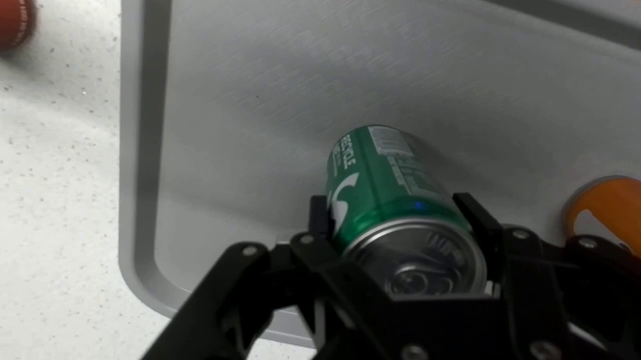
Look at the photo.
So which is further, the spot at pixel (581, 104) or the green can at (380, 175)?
spot at pixel (581, 104)

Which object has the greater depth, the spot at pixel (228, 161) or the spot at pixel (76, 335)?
spot at pixel (76, 335)

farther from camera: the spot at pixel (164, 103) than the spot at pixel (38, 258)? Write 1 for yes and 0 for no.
0

